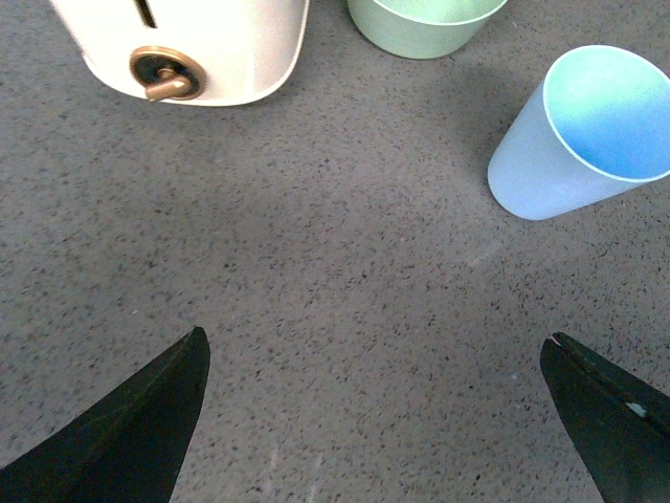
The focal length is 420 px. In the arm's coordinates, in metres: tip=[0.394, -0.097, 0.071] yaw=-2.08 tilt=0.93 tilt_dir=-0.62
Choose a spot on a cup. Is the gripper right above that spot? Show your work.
Cup: pixel (587, 140)
Going straight down, the gripper lands at: (309, 392)
Offset right in the picture: about 0.161 m
Offset up in the picture: about 0.148 m
Picture right, in the arm's axes = (cos(yaw), sin(yaw)) = (cos(-2.08), sin(-2.08)) = (-0.487, -0.873)
Picture up, in the arm's axes = (-sin(yaw), cos(yaw)) = (0.873, -0.487)
Move = offset right * picture right + offset up * picture up = 0.161 * (-0.487, -0.873) + 0.148 * (0.873, -0.487) = (0.051, -0.213) m
New position = tip + move = (0.394, -0.097) + (0.051, -0.213) = (0.445, -0.310) m
Length of the move = sqrt(0.051^2 + (-0.213)^2) = 0.219 m
Lined up (within 0.02 m)? 0.219 >= 0.02, so no
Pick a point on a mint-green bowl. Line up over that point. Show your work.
Mint-green bowl: pixel (410, 28)
Going straight down, the gripper lands at: (309, 392)
Offset right in the picture: about 0.049 m
Offset up in the picture: about 0.213 m
Picture right, in the arm's axes = (cos(yaw), sin(yaw)) = (cos(-2.08), sin(-2.08)) = (-0.487, -0.873)
Picture up, in the arm's axes = (-sin(yaw), cos(yaw)) = (0.873, -0.487)
Move = offset right * picture right + offset up * picture up = 0.049 * (-0.487, -0.873) + 0.213 * (0.873, -0.487) = (0.162, -0.147) m
New position = tip + move = (0.394, -0.097) + (0.162, -0.147) = (0.556, -0.244) m
Length of the move = sqrt(0.162^2 + (-0.147)^2) = 0.219 m
Lined up to begin with (within 0.02 m)? 0.219 >= 0.02, so no
